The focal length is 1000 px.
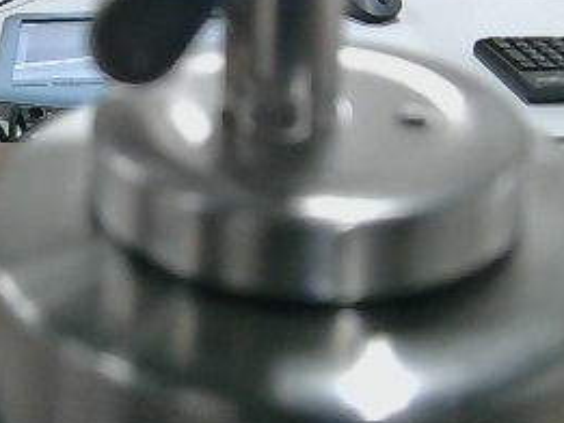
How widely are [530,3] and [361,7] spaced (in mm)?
224

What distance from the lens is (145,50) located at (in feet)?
0.453

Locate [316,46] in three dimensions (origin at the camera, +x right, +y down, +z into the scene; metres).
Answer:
(0.005, -0.025, 0.152)

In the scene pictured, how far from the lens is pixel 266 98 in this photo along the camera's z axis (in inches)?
6.06

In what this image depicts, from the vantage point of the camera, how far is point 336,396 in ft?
0.457

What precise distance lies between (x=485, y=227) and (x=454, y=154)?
12mm

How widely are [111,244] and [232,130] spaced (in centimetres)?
2.6

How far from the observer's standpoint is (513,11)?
46.80 inches

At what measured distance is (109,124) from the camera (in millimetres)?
161

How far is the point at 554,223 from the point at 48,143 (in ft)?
0.294

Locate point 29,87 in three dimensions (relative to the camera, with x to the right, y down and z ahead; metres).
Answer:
(-0.219, -0.107, 0.846)

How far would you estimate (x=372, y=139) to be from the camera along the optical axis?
16.0cm

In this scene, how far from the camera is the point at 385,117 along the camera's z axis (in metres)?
0.166

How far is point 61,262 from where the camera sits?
0.507 feet

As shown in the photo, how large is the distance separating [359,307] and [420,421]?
18 millimetres

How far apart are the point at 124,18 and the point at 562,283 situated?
80 mm

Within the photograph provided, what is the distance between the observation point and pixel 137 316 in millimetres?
146

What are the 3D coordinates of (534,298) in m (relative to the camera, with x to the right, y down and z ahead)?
(0.038, 0.013, 0.158)
